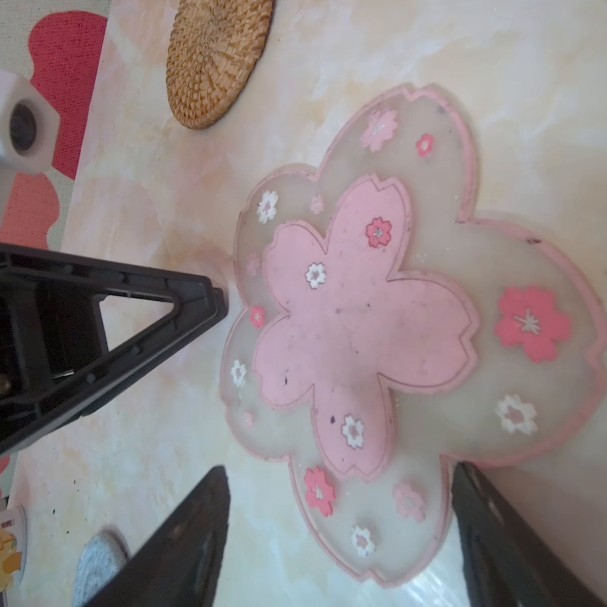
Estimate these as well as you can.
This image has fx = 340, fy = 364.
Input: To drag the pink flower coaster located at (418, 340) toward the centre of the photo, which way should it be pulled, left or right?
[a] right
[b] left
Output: [b]
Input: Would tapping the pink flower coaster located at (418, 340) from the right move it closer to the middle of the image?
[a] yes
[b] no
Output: [a]
